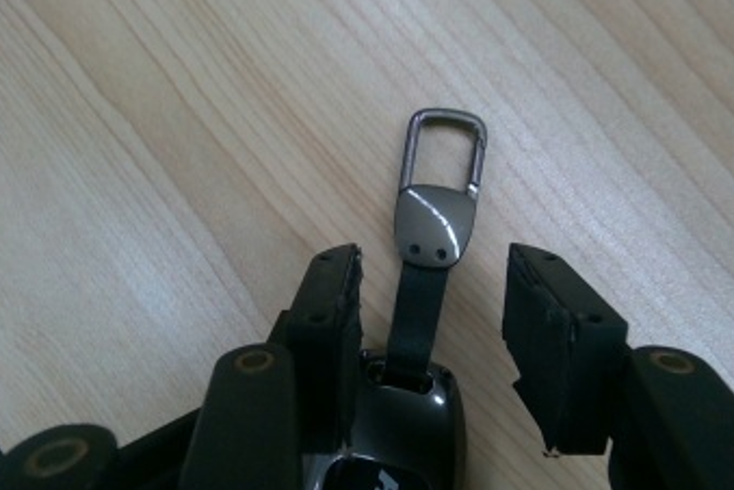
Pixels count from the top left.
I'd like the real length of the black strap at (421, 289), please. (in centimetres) Best guess, 2.8 centimeters.
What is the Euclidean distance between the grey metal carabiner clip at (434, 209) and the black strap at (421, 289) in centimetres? roughly 2.1 centimeters
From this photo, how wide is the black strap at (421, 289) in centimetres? Somewhere near 1.1 centimeters.
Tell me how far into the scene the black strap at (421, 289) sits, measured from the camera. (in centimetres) Maybe 11.9 centimeters.
